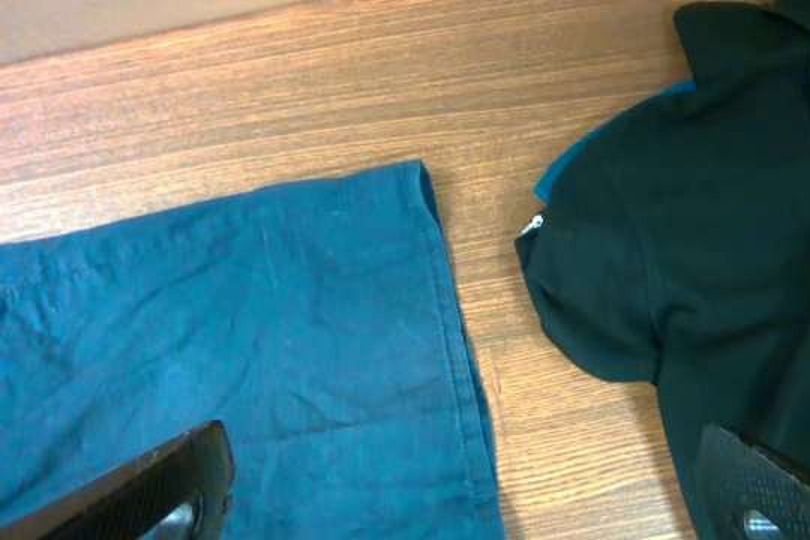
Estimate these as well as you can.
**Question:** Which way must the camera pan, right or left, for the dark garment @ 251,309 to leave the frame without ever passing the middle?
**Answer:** right

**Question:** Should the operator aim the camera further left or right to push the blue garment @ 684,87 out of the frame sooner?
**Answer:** left

